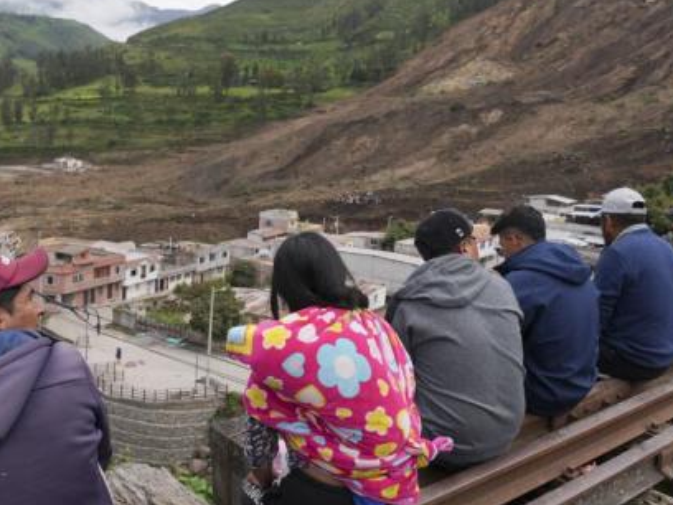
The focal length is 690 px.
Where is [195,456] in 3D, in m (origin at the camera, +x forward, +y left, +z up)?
(18.82, 4.01, -5.74)

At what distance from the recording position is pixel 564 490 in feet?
8.77

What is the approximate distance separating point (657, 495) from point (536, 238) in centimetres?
133

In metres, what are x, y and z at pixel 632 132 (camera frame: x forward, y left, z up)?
(48.37, -19.58, 7.93)

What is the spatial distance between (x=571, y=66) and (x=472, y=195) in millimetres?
26548

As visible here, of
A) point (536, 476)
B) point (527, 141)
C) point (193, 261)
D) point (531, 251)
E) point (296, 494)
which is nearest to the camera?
point (296, 494)

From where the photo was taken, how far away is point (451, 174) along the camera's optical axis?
50854 millimetres

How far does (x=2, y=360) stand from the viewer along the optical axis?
1837mm

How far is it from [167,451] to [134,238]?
24618mm

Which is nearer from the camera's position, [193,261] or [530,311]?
[530,311]

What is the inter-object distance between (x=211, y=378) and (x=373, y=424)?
23295 mm

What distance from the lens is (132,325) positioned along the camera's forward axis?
31.0 m

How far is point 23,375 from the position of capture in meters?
1.81

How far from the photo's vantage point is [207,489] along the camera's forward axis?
4.32 metres

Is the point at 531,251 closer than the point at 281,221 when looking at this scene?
Yes

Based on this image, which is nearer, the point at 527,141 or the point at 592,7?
the point at 527,141

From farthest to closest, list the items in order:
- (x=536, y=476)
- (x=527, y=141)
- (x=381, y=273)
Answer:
(x=527, y=141), (x=381, y=273), (x=536, y=476)

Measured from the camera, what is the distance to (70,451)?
1.89 m

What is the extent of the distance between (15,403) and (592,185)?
45158mm

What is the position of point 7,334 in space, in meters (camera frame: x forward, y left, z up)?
(2.25, 1.13, -0.28)

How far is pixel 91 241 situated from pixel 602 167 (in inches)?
1274

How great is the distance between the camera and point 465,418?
2827 millimetres

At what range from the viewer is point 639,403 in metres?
3.64
